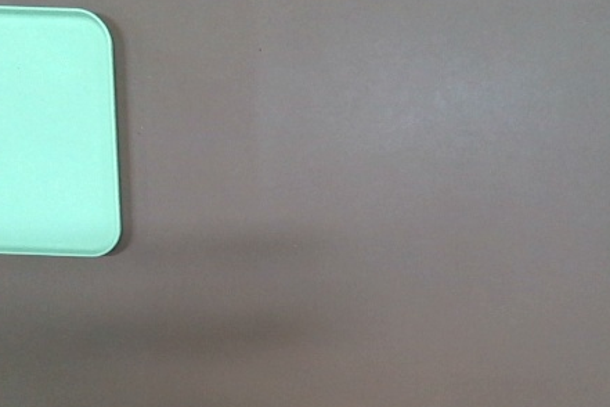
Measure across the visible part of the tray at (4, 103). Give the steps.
Real size ~ 26.7 cm
Edges: (6, 7), (6, 252)
Size in the image = 252 - 7 = 245 px
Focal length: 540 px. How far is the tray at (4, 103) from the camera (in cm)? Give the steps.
Distance = focal length * real size / size in the image = 540 * 26.7 / 245 = 58.8 cm
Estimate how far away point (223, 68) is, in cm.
57.6
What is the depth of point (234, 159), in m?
0.596
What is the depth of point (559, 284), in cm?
61.7
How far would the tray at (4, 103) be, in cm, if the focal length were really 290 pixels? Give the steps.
Distance = focal length * real size / size in the image = 290 * 26.7 / 245 = 31.6 cm
